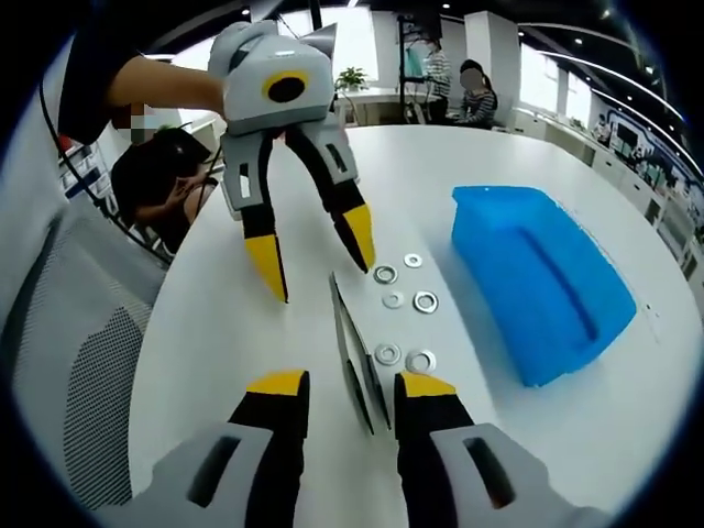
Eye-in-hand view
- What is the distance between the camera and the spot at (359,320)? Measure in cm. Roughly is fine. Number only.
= 16
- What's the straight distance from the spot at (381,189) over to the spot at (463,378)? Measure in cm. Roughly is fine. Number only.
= 24
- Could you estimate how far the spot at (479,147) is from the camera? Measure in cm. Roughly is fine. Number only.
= 42
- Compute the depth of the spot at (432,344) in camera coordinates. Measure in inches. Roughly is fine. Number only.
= 6
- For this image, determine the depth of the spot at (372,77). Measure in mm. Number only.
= 2977
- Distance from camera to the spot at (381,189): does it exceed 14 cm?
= yes
